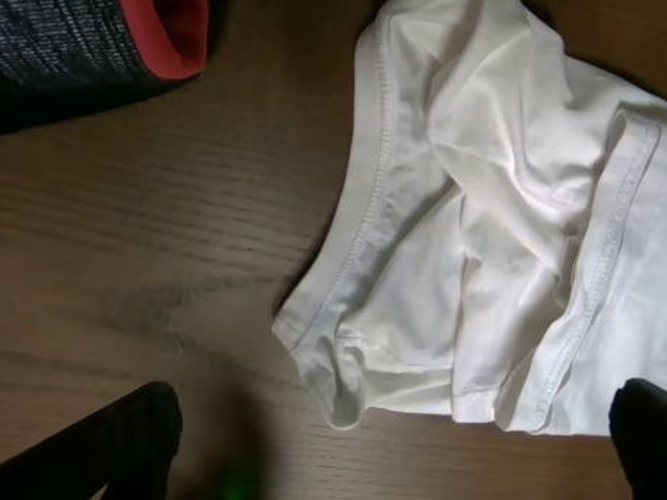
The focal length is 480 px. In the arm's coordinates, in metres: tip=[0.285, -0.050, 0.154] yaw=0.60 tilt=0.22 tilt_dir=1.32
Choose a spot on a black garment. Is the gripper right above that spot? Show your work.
Black garment: at (60, 35)
Going straight down, the gripper lands at: (343, 206)
Error right in the image ≈ -0.075 m
Error up in the image ≈ 0.072 m
Image right, in the arm's axes = (cos(yaw), sin(yaw)) = (cos(0.60), sin(0.60)) = (0.825, 0.565)
Image up, in the arm's axes = (-sin(yaw), cos(yaw)) = (-0.565, 0.825)
Move = error right × image right + error up × image up = -0.075 × (0.825, 0.565) + 0.072 × (-0.565, 0.825) = (-0.103, 0.017) m
Goal = tip + move = (0.285, -0.050) + (-0.103, 0.017) = (0.182, -0.033) m
Length of the move = √((-0.103)² + 0.017²) = 0.104 m
Lined up (within 0.02 m)? 0.104 ≥ 0.02, so no
